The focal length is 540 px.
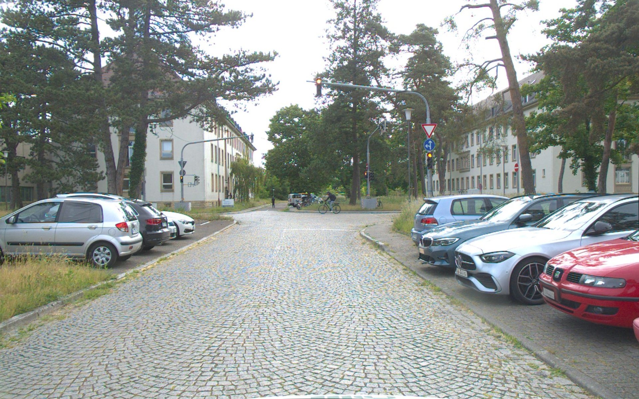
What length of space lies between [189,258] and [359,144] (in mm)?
40750

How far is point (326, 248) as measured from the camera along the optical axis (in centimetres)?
1580

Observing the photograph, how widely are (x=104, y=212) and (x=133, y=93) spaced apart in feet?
60.9

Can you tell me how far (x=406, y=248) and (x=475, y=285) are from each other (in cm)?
717

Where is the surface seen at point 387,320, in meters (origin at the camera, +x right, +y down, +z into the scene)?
(0.79, 1.48, 6.72)

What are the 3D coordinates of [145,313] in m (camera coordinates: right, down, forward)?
(-2.44, 1.51, 7.30)

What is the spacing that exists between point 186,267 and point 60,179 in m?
44.9

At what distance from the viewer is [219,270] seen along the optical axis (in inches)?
447

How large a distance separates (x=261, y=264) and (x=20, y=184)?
5450 cm

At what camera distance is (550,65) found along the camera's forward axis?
14.2 metres

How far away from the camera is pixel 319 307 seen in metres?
7.35

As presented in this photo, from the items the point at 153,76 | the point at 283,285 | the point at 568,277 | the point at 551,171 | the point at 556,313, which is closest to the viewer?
the point at 568,277

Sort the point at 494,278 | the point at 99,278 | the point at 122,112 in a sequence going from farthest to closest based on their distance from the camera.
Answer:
the point at 122,112
the point at 99,278
the point at 494,278

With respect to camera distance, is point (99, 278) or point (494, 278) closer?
point (494, 278)

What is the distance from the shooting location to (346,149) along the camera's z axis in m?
54.2

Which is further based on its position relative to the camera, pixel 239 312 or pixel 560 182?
pixel 560 182

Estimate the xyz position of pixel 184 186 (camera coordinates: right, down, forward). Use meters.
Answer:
(-15.77, -1.09, 60.40)

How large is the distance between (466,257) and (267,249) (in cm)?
838

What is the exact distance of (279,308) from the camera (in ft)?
24.1

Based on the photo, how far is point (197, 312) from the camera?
23.7 ft

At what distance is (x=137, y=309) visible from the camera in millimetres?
7634

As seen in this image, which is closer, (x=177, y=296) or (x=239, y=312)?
(x=239, y=312)

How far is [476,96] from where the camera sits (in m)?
33.7
